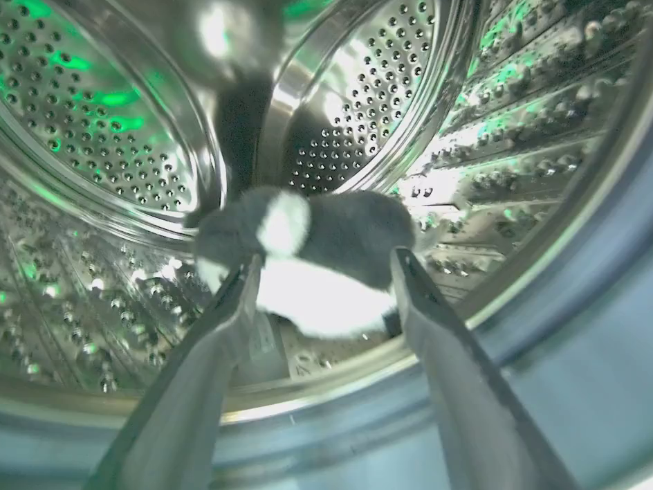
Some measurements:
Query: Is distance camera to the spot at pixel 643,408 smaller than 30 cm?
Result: Yes.
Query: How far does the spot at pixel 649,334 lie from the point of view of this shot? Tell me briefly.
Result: Close to 12.9 cm.
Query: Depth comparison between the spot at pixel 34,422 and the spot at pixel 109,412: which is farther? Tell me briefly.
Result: The spot at pixel 109,412, by depth.
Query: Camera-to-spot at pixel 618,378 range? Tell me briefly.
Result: 13.4 cm or so.
